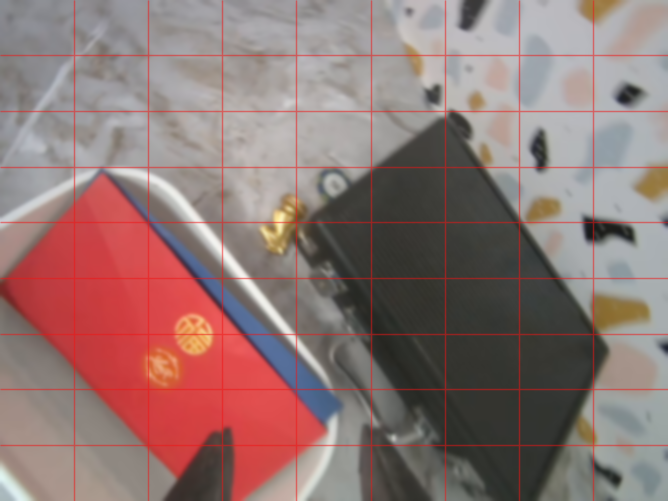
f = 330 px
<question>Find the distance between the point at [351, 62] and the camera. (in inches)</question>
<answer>16.2</answer>
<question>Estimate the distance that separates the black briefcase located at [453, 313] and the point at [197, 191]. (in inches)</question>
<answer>9.9</answer>
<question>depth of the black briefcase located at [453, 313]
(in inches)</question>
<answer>11.8</answer>
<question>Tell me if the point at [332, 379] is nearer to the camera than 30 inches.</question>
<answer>Yes.</answer>
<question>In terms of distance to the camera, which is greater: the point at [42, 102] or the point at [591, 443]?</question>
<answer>point at [591, 443]</answer>
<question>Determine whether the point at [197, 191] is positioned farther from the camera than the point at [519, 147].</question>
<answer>No.</answer>
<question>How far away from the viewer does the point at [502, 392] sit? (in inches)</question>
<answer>11.9</answer>
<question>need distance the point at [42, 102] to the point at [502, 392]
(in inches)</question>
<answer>18.0</answer>
